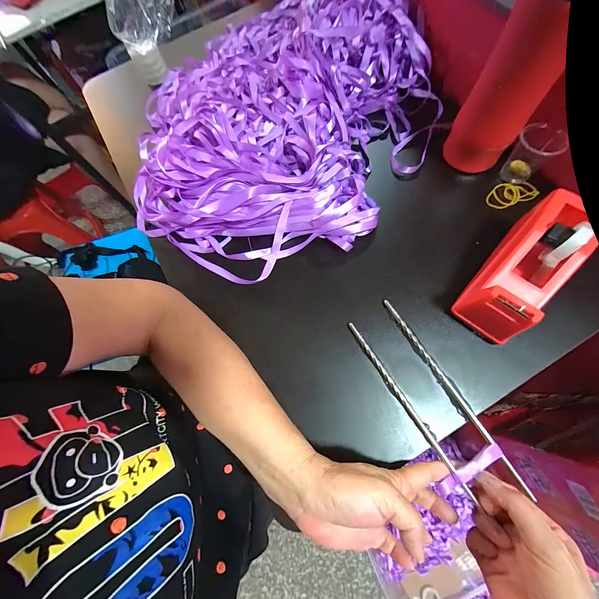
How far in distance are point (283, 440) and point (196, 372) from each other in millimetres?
101

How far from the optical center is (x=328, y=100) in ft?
1.250

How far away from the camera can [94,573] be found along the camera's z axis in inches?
6.47

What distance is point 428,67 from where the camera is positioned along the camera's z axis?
1.335 feet

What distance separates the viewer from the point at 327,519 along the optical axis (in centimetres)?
20.5

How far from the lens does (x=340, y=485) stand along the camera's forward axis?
20.7cm

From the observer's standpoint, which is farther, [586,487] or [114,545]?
[586,487]

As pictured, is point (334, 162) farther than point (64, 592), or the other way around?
point (334, 162)

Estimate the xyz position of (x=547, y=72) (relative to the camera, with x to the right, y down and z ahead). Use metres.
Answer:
(0.242, -0.221, 0.257)

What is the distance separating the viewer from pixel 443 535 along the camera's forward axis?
0.575 metres

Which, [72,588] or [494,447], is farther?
[494,447]

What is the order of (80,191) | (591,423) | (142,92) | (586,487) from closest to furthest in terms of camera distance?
(586,487) < (591,423) < (142,92) < (80,191)

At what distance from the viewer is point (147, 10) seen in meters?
0.437

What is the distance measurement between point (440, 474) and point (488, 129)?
14.79 inches

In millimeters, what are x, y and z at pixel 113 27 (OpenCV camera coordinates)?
(-307, -448, 435)

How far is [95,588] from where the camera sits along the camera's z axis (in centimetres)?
15.9

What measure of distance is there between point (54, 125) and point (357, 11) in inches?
44.81

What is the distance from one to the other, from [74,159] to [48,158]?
75mm

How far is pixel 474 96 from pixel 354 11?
251 mm

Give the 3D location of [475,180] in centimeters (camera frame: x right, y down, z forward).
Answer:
(27.2, -18.4, 40.7)

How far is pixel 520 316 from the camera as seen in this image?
0.233 m

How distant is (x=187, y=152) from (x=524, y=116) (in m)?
0.403

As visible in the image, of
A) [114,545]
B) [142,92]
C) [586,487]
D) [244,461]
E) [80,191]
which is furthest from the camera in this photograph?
[80,191]
